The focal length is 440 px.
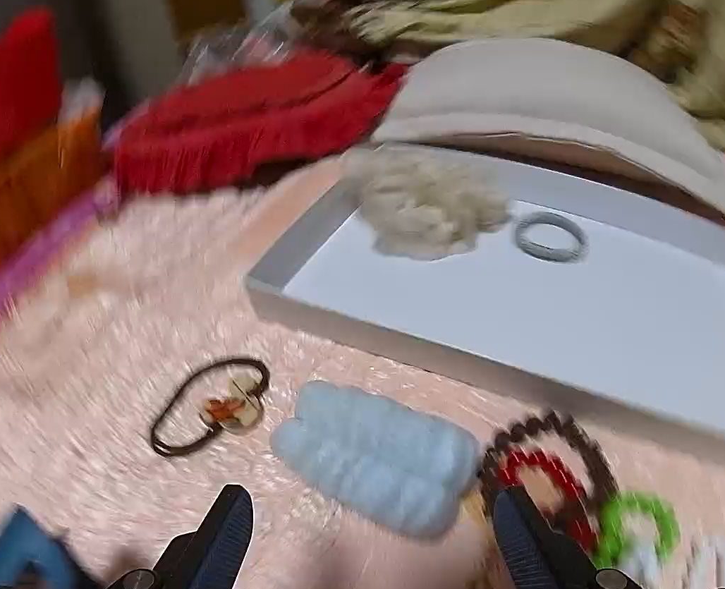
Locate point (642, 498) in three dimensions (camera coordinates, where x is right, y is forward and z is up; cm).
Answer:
(13.1, 15.3, -8.7)

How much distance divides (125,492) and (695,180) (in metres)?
0.480

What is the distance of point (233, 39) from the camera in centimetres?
87.2

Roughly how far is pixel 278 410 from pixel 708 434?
220 mm

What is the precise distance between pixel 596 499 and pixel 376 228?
0.730ft

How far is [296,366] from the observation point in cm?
23.9

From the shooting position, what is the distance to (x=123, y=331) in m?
0.283

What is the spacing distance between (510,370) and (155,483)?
188 mm

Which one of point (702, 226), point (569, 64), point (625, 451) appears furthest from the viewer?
point (569, 64)

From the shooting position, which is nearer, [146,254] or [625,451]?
[625,451]

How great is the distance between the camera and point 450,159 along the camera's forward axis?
360 millimetres

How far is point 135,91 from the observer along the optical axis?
57.27 inches

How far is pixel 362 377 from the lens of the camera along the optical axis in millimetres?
228

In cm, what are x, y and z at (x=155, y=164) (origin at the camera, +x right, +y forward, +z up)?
(-22.6, 43.2, 15.4)

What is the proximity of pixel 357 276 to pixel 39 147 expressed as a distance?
497mm

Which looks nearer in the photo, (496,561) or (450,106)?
(496,561)

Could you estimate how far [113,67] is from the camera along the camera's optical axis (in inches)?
54.41

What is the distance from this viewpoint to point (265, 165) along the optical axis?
1.424 ft

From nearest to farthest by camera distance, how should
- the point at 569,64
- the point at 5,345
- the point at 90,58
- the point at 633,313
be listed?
the point at 633,313 → the point at 5,345 → the point at 569,64 → the point at 90,58

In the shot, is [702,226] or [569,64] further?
[569,64]

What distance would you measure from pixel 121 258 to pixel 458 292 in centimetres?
30.1

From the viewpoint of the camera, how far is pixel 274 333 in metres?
0.262

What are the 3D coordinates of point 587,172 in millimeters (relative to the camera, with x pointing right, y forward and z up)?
(225, 391, 134)
